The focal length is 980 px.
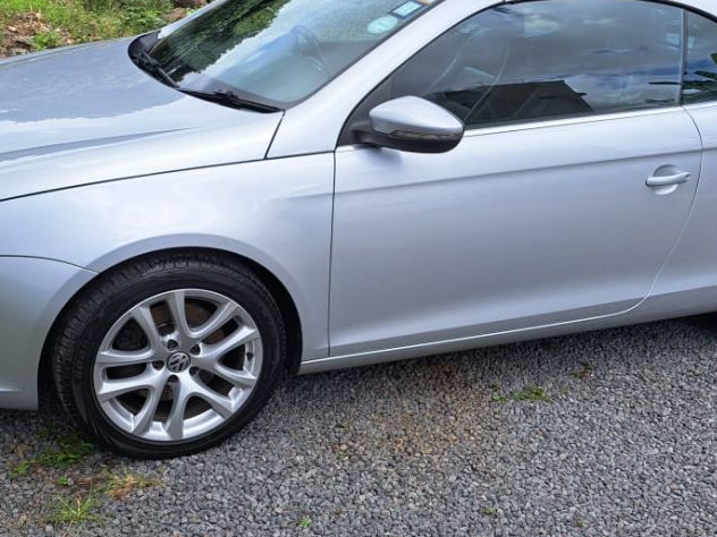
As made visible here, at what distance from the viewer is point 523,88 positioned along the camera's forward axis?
3489mm

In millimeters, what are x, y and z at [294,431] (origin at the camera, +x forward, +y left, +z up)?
(3485, 229, -583)

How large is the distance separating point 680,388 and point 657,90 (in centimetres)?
124

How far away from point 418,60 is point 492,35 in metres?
0.32

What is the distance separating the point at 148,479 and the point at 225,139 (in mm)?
1113

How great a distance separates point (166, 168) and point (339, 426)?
116 centimetres

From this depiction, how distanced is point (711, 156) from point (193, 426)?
7.12 feet

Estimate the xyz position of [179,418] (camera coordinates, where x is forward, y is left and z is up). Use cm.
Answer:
(317, 58, -49)

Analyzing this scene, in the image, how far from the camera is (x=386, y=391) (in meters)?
3.80

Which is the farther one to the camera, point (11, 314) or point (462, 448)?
point (462, 448)

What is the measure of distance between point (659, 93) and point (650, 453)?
135cm

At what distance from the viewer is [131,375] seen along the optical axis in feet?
10.2

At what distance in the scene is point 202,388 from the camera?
3.18m

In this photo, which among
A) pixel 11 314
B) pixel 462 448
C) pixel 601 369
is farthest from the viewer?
pixel 601 369

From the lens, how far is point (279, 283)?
3.19 meters

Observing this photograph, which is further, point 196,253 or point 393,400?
point 393,400

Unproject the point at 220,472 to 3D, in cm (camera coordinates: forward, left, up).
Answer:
(321, 46, -68)

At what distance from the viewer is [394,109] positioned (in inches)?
122

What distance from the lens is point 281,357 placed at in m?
3.29

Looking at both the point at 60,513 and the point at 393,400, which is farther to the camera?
the point at 393,400

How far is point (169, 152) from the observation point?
301cm

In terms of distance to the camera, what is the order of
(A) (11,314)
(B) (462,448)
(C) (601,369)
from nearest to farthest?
(A) (11,314) < (B) (462,448) < (C) (601,369)

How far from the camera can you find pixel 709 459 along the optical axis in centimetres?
361
